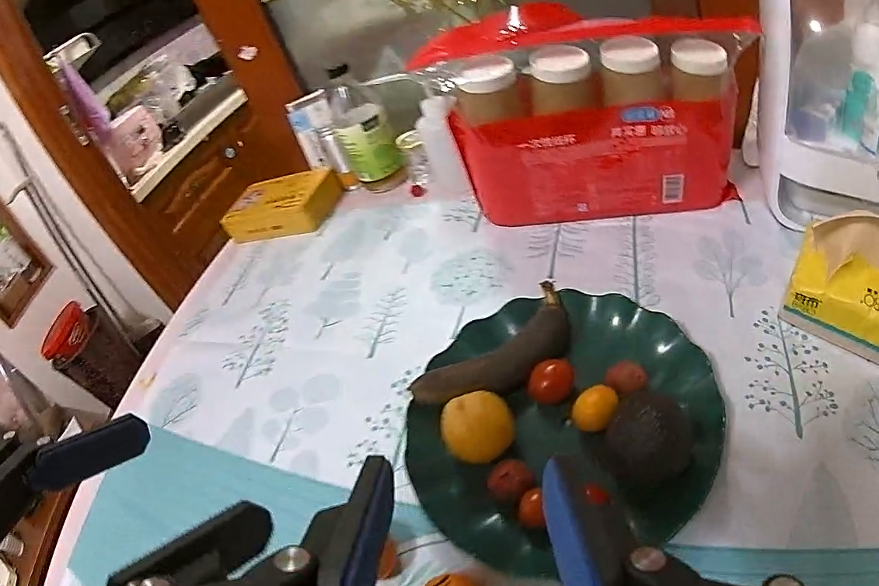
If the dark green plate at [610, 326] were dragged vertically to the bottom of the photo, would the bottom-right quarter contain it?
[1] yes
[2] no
[1] yes
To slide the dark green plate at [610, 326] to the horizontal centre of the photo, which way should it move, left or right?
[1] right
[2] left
[2] left
